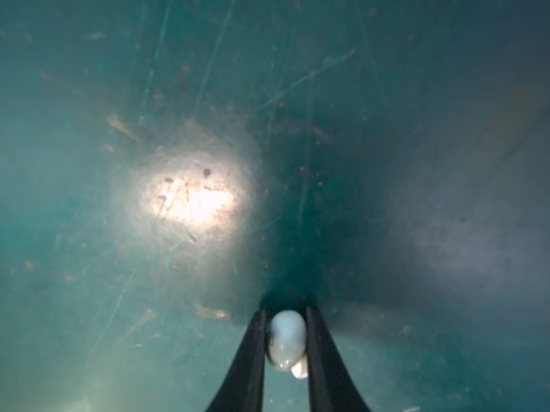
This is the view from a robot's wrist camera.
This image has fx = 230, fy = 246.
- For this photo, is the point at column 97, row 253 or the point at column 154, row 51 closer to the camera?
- the point at column 154, row 51
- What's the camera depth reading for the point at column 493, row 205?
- 0.073 metres
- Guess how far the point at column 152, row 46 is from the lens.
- 0.064 metres
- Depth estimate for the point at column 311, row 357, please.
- 0.080 metres
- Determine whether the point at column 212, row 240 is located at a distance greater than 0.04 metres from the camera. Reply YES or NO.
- YES
